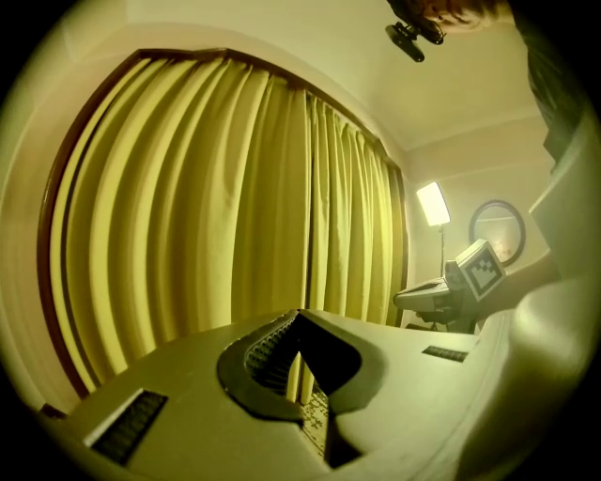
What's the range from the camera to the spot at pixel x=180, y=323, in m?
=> 0.408 m from the camera.
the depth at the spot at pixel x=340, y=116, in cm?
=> The camera is 106.7 cm from the spot at pixel x=340, y=116.
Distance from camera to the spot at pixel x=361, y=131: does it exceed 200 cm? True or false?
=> false
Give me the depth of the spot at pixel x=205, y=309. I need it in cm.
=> The depth is 43.4 cm.
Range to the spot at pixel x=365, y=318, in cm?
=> Close to 101.9 cm.
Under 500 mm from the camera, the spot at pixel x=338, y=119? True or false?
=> false
